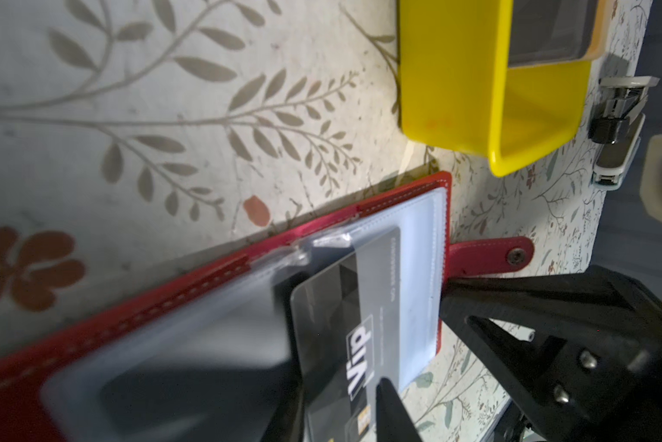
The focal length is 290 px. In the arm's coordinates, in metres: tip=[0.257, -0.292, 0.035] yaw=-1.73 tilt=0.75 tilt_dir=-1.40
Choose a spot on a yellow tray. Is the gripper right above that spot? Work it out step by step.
Yellow tray: pixel (453, 83)
Going straight down, the gripper lands at: (327, 385)
Gap right in the image ≈ 0.036 m
Gap up in the image ≈ 0.091 m
Image right, in the arm's axes = (cos(yaw), sin(yaw)) = (cos(-1.73), sin(-1.73)) = (-0.159, -0.987)
Image up, in the arm's axes = (-sin(yaw), cos(yaw)) = (0.987, -0.159)
Move = gap right × image right + gap up × image up = 0.036 × (-0.159, -0.987) + 0.091 × (0.987, -0.159) = (0.084, -0.050) m
Target = tip + move = (0.257, -0.292) + (0.084, -0.050) = (0.341, -0.342) m
Length of the move = √(0.084² + (-0.050)²) = 0.098 m
Lined up (within 0.02 m)? 0.098 ≥ 0.02, so no
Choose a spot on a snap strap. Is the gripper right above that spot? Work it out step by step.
Snap strap: pixel (494, 254)
Going straight down, the gripper lands at: (327, 385)
Gap right in the image ≈ 0.103 m
Gap up in the image ≈ 0.024 m
Image right, in the arm's axes = (cos(yaw), sin(yaw)) = (cos(-1.73), sin(-1.73)) = (-0.159, -0.987)
Image up, in the arm's axes = (-sin(yaw), cos(yaw)) = (0.987, -0.159)
Move = gap right × image right + gap up × image up = 0.103 × (-0.159, -0.987) + 0.024 × (0.987, -0.159) = (0.007, -0.105) m
Target = tip + move = (0.257, -0.292) + (0.007, -0.105) = (0.264, -0.397) m
Length of the move = √(0.007² + (-0.105)²) = 0.105 m
Lined up (within 0.02 m)? 0.105 ≥ 0.02, so no
